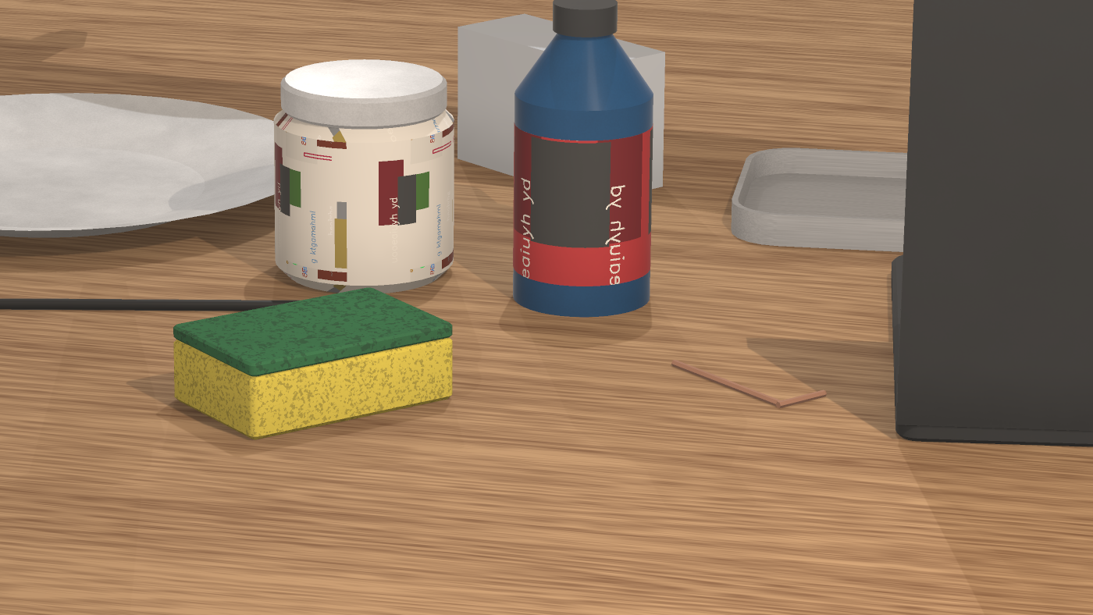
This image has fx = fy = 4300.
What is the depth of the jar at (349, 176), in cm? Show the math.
True span ≈ 8.5 cm
Endpoints: (274, 176), (453, 176)
Span in pixels = 453 − 274 = 179 px
Depth = focal length × true span ÷ span in pixels = 4300 × 8.5 ÷ 179 = 204.2 cm
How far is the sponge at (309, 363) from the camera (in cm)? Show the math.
True span ≈ 12.2 cm
Endpoints: (174, 389), (449, 337)
Span in pixels = √((449 − 174)² + (389 − 337)²) = 280 px
Depth = focal length × true span ÷ span in pixels = 4300 × 12.2 ÷ 280 = 187.4 cm
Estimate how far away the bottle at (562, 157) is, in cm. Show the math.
True span ≈ 6.4 cm
Endpoints: (513, 157), (652, 158)
Span in pixels = √((652 − 513)² + (158 − 157)²) = 139 px
Depth = focal length × true span ÷ span in pixels = 4300 × 6.4 ÷ 139 = 198.0 cm
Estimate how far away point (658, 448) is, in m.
1.827
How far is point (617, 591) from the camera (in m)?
1.665
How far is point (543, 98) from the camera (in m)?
1.981
